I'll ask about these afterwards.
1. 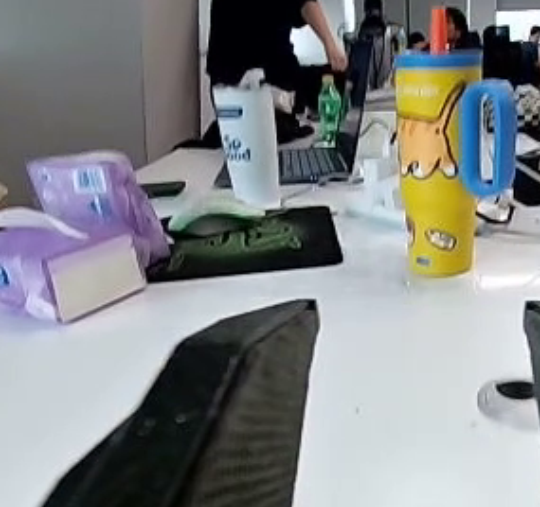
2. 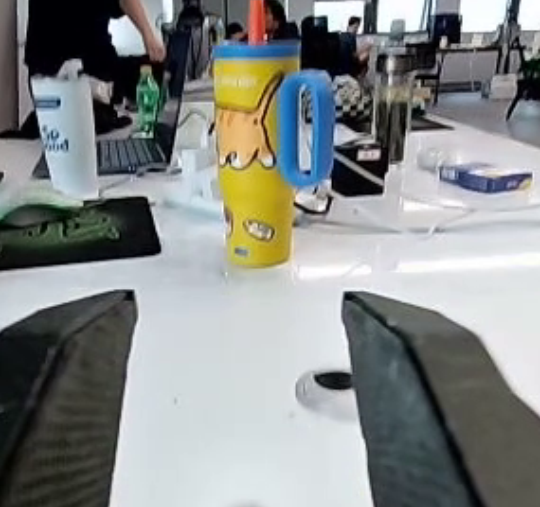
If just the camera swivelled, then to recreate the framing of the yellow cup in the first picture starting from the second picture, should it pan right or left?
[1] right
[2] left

2

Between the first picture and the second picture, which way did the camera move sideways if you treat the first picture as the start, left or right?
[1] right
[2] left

1

